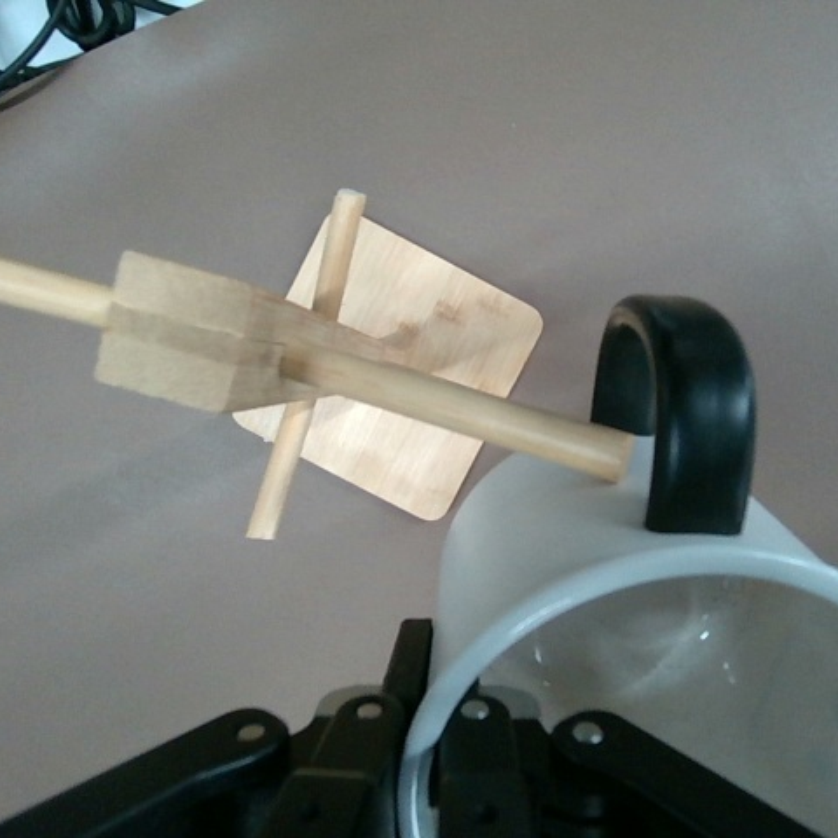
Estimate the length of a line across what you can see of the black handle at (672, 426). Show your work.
Physical span ≈ 4.4 cm
Endpoints: (669, 532), (677, 298)
Span in pixels = sqrt((677 - 669)^2 + (532 - 298)^2) = 234 px
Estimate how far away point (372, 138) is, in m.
0.453
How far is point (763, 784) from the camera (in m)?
0.157
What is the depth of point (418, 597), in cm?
47.6
